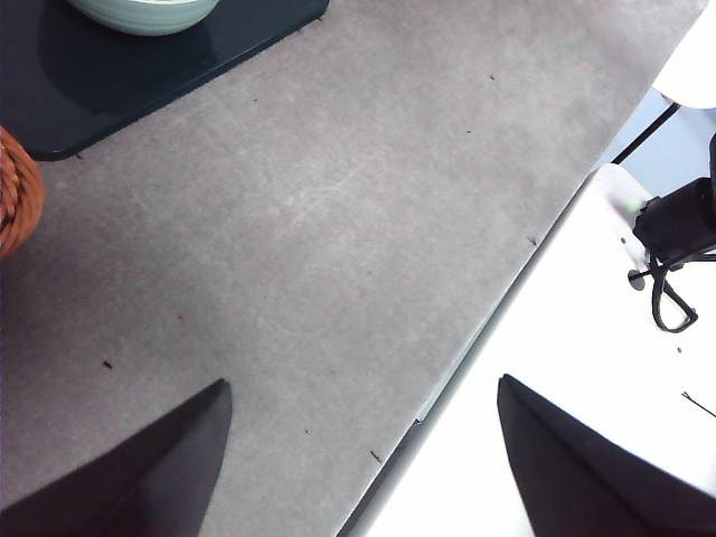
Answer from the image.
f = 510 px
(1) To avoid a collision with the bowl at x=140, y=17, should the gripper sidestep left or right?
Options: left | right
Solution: right
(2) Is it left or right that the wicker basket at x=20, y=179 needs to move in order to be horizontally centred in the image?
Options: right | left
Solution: right
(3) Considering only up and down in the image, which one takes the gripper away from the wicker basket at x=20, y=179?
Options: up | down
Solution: down
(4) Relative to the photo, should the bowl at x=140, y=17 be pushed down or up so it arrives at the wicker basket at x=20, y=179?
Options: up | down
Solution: down
